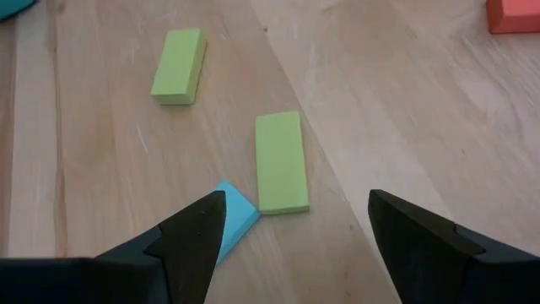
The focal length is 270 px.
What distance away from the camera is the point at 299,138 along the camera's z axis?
0.539 feet

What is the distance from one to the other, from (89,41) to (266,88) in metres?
0.19

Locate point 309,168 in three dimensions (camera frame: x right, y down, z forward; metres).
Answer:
(0.024, 0.010, 0.171)

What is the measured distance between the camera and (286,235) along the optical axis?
0.524 ft

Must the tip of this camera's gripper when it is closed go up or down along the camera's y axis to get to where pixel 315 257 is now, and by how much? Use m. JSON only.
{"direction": "down", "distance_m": 0.040}

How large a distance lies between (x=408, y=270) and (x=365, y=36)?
0.552 feet

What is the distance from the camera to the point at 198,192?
0.18m

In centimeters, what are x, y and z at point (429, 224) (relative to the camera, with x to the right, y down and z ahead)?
(4.3, 1.9, 7.4)

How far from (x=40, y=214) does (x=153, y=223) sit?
0.310 ft

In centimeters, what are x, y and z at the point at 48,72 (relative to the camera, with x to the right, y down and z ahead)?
(-20.9, -7.6, 25.5)

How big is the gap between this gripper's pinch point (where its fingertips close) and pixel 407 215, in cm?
4.1

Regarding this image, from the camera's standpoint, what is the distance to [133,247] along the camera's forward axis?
2.44 inches

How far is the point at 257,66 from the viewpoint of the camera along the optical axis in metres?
0.21

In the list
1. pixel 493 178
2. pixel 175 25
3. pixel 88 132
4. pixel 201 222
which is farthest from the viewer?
pixel 175 25

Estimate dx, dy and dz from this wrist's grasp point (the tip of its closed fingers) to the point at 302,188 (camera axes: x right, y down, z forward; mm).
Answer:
(7, 1, 44)

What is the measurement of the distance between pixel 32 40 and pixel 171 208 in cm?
25.3

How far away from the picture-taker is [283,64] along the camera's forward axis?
0.20 m

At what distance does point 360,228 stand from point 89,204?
185 millimetres

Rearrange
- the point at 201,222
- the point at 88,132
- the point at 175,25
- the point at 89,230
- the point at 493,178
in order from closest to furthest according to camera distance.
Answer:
1. the point at 201,222
2. the point at 493,178
3. the point at 89,230
4. the point at 88,132
5. the point at 175,25

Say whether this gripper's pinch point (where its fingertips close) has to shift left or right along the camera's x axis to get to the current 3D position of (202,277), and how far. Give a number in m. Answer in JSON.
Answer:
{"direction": "left", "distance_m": 0.031}

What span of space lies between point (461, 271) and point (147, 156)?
19.3 centimetres

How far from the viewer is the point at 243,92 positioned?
7.92 inches

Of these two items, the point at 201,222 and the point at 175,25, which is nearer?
the point at 201,222

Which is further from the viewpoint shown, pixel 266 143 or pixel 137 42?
pixel 137 42

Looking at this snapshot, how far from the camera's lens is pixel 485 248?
0.06 meters

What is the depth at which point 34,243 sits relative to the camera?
0.19 meters

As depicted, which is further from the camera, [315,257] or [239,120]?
[239,120]
